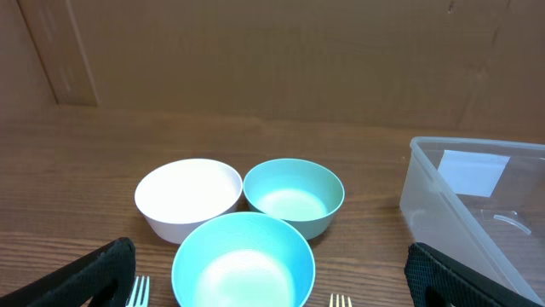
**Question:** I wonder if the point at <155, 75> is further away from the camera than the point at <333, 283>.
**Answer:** Yes.

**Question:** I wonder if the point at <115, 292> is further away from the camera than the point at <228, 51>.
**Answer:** No.

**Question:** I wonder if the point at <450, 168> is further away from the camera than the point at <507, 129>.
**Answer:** No.

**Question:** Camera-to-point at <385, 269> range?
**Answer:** 29.1 cm.

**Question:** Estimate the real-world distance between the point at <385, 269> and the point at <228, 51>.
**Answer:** 47.1 cm.

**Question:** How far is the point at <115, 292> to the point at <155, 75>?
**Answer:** 58.8 cm.

